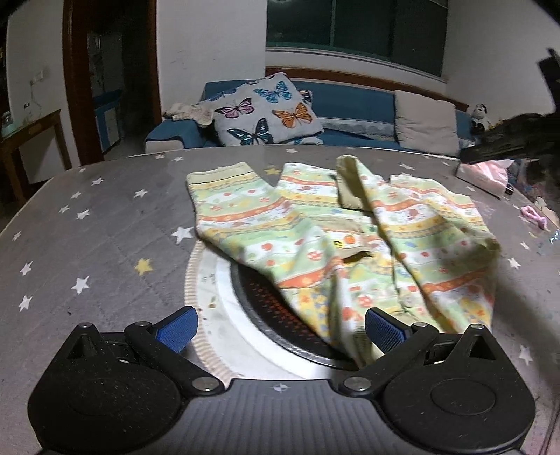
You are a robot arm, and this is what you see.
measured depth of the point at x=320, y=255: 228 mm
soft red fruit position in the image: soft red fruit not visible
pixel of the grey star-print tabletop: x=88, y=217
